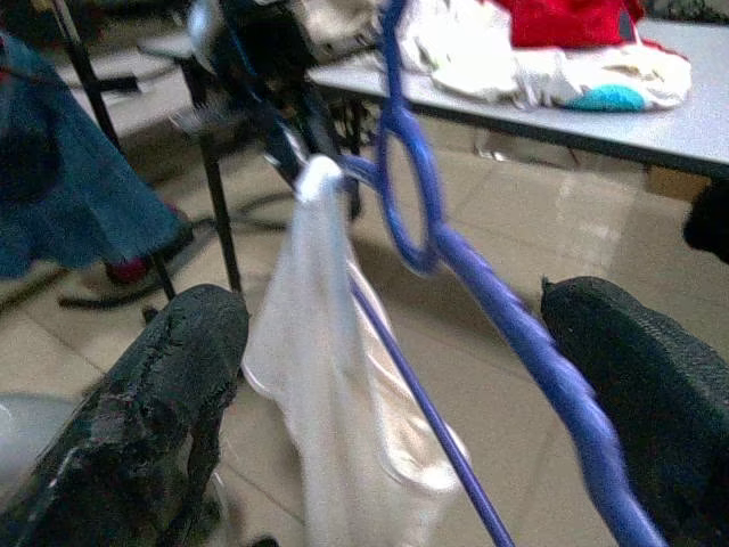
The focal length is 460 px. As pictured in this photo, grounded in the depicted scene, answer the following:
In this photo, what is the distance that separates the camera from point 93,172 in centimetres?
77.5

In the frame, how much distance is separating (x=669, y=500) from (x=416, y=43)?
760 mm

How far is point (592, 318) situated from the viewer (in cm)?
8.2

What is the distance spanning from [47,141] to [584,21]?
2.731ft

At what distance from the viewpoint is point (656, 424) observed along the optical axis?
66 millimetres

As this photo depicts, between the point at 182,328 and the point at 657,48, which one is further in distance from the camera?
the point at 657,48

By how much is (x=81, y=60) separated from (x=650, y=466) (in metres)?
0.687

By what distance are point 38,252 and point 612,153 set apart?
0.938 m

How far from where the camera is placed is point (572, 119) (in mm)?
569

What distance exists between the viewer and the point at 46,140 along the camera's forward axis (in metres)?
0.727

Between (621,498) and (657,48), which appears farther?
(657,48)

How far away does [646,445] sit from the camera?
2.65 inches

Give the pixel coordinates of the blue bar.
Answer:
(501, 308)

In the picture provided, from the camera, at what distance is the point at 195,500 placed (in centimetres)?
6.9

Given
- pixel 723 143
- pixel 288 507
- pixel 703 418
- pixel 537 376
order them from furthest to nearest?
pixel 288 507 → pixel 723 143 → pixel 537 376 → pixel 703 418

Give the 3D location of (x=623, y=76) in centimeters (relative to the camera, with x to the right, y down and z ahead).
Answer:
(32.9, -24.6, 58.1)

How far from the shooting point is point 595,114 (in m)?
0.582

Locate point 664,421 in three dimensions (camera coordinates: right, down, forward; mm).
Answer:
(42, 21, 65)
